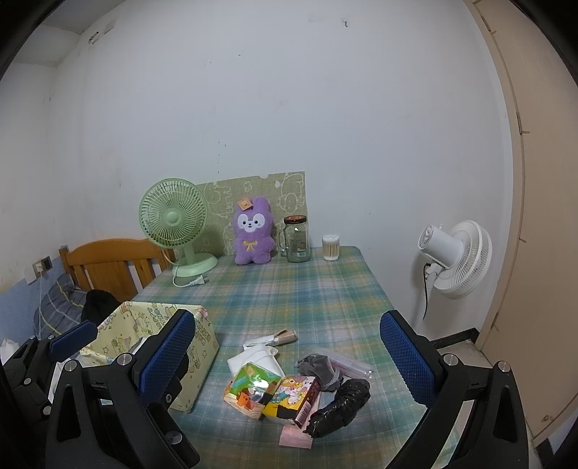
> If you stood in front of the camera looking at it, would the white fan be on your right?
No.
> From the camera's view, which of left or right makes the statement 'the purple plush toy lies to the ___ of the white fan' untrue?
Right.
